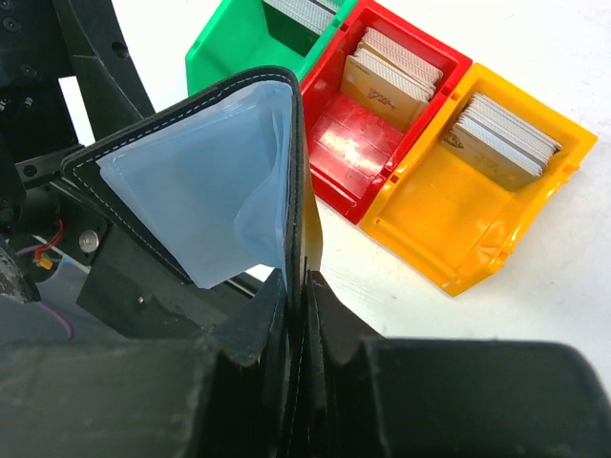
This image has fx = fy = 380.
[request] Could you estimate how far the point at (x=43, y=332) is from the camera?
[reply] 51.7 cm
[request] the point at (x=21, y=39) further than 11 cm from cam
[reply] yes
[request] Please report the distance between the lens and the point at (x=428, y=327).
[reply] 40.7 cm
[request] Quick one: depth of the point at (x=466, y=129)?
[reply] 34.5 cm
